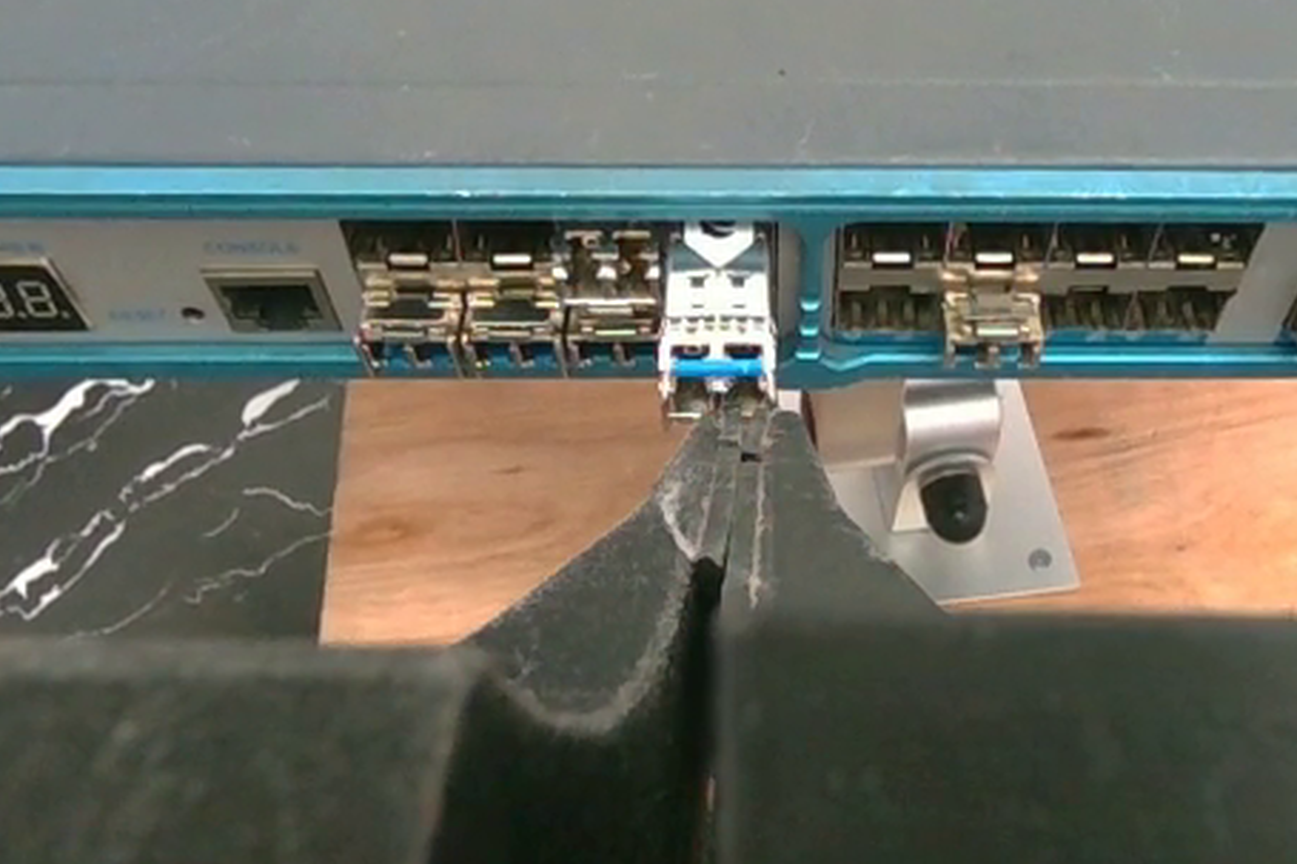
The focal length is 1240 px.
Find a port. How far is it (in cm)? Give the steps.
Position in the image: (275, 300)
Edges: (218, 302), (329, 302)
Apparent size = 329 − 218 = 111 px
Real size ≈ 1.6 cm
Depth = focal length × real size ÷ apparent size = 1240 × 1.6 ÷ 111 = 17.9 cm
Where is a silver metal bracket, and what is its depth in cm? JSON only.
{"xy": [919, 437], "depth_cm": 41.9}
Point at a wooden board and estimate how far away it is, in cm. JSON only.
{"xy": [1255, 491], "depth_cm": 48.6}
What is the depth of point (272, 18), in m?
0.174
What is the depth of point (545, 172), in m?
0.157
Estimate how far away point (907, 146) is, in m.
0.161
